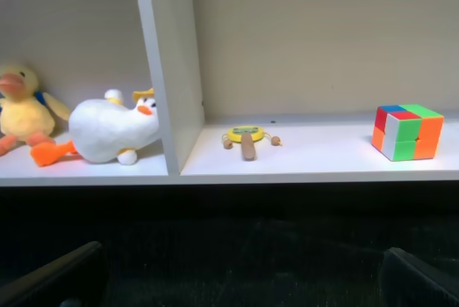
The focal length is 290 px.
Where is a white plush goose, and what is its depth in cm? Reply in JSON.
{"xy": [109, 130], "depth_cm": 32.2}
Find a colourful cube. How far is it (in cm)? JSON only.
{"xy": [407, 132], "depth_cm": 30.5}
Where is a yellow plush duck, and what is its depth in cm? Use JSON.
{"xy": [17, 107], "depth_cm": 39.4}
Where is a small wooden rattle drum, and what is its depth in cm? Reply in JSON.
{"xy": [246, 139], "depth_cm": 38.0}
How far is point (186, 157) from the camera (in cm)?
34.7
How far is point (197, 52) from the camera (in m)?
0.435
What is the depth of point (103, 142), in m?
0.328
